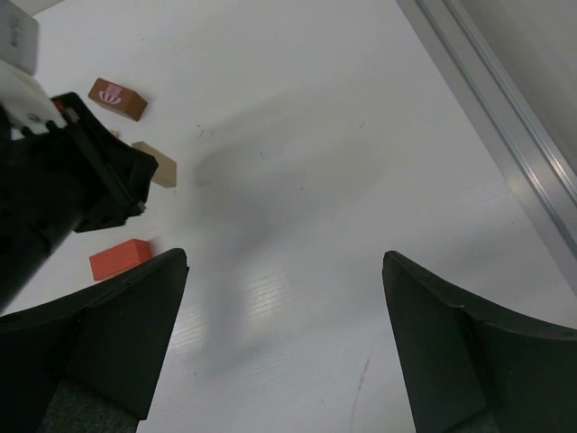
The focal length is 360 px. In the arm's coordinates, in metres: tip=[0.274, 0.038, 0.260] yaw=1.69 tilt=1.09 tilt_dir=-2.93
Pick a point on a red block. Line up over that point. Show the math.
Red block: pixel (131, 253)
Where the gripper would land: (331, 279)
Error right in the image ~ -0.219 m
Error up in the image ~ 0.027 m
Image right, in the arm's axes = (cos(yaw), sin(yaw)) = (cos(1.69), sin(1.69)) = (-0.119, 0.993)
Image up, in the arm's axes = (-sin(yaw), cos(yaw)) = (-0.993, -0.119)
Move = error right * image right + error up * image up = -0.219 * (-0.119, 0.993) + 0.027 * (-0.993, -0.119) = (-0.001, -0.221) m
Goal = tip + move = (0.274, 0.038) + (-0.001, -0.221) = (0.273, -0.183) m
Length of the move = sqrt((-0.001)**2 + (-0.221)**2) = 0.221 m
Lined up already (within 0.02 m)? 0.221 >= 0.02, so no
